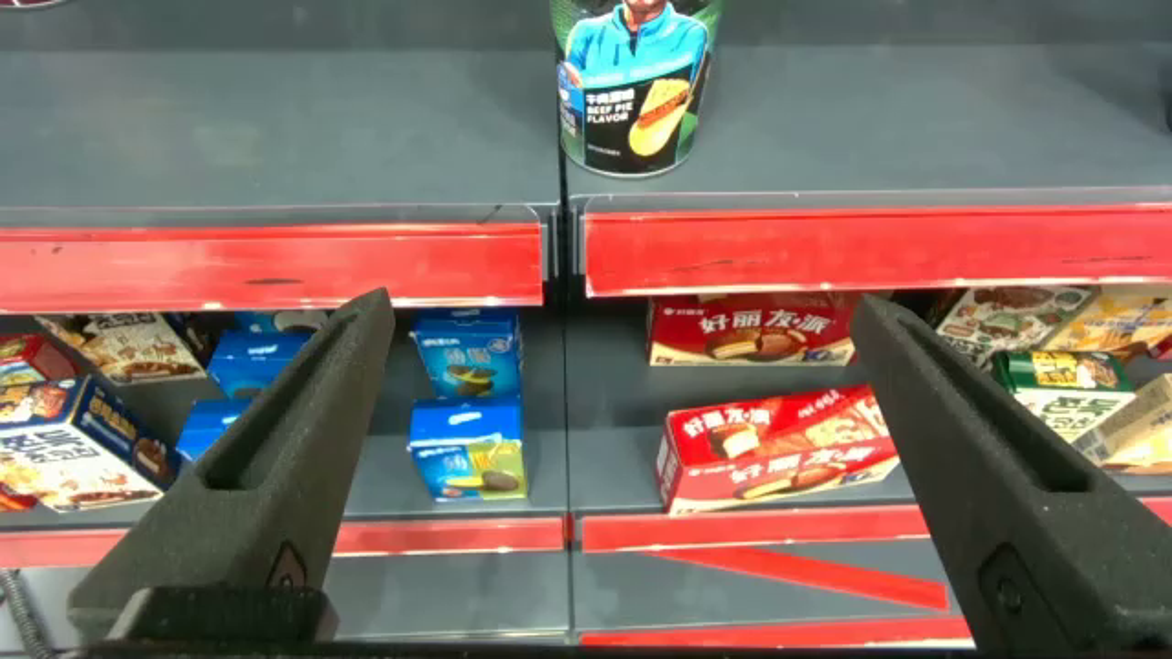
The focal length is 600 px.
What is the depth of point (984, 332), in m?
0.502
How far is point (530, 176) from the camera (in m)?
0.301
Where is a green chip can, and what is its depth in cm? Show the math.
Position in the image: (634, 83)
Edge pixels: (557, 88), (704, 88)
Size in pixels = 704 - 557 = 147 px
Actual size ~ 6.2 cm
Depth = focal length * actual size / size in pixels = 600 * 6.2 / 147 = 25.3 cm
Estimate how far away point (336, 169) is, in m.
0.302
